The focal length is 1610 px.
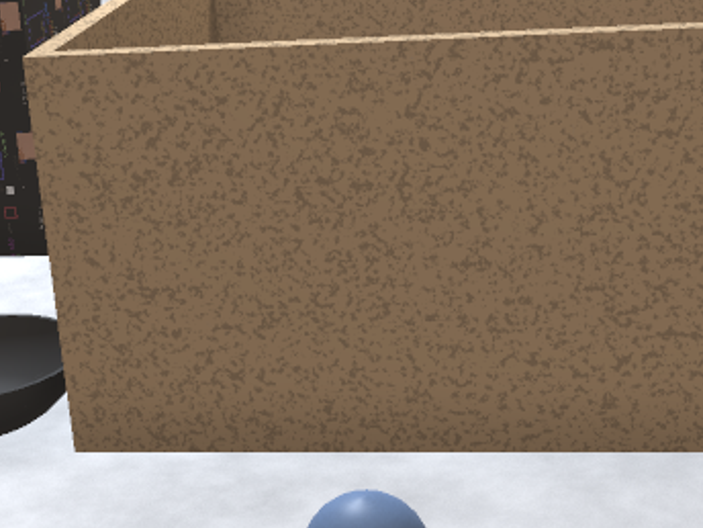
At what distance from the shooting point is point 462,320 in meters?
0.824

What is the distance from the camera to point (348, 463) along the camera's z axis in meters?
0.844

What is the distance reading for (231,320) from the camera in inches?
33.11

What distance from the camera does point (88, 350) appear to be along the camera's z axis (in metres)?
0.858

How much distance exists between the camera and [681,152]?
0.780 m

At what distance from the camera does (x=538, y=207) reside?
799 mm

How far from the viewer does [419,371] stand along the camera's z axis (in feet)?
2.744
